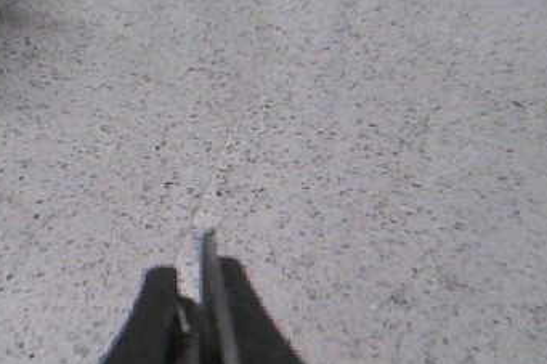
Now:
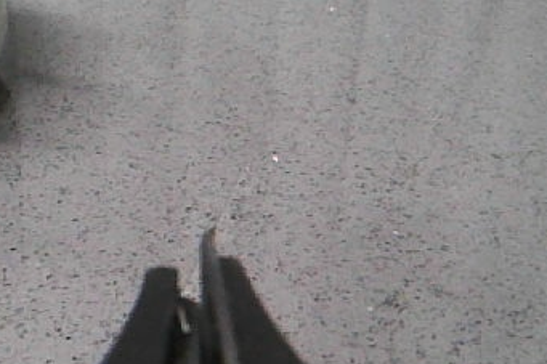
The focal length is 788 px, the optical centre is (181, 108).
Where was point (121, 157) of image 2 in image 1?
[91, 118]
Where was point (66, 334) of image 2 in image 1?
[29, 351]
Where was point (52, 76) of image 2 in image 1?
[12, 12]
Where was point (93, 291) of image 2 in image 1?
[60, 293]
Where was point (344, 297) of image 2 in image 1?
[344, 294]
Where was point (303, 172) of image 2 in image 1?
[299, 131]
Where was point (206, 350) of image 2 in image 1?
on the gripper
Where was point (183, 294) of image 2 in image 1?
on the gripper
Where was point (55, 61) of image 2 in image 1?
out of view
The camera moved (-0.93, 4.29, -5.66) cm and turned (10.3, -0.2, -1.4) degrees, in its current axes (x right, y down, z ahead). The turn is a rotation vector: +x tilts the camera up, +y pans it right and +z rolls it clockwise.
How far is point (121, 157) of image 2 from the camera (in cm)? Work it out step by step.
Same point in image 1: (91, 118)
Lens distortion: small
Without the rotation = (91, 118) rotated by (-10.3, 0.2, 1.4) degrees = (90, 259)
Shift in y = 259 − 157 = 102 px
Pixels from centre = 259 − 108 = 151 px
Depth = (focal length × move down − pixels from centre × move ahead) / shift = (788 × 4.29 − 151 × (-5.66)) / 102 = (3380.52 − (-854.66)) / 102 = 4235.18 / 102 = 41.5 cm
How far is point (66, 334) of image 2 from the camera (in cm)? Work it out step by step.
Same point in image 1: (29, 351)
Lens distortion: small
Without the rotation = (29, 351) rotated by (-10.3, 0.2, 1.4) degrees = (12, 513)
Shift in y = 513 − 334 = 179 px
Pixels from centre = 513 − 108 = 405 px
Depth = (focal length × move down − pixels from centre × move ahead) / shift = (788 × 4.29 − 405 × (-5.66)) / 179 = (3380.52 − (-2292.3)) / 179 = 5672.82 / 179 = 31.7 cm
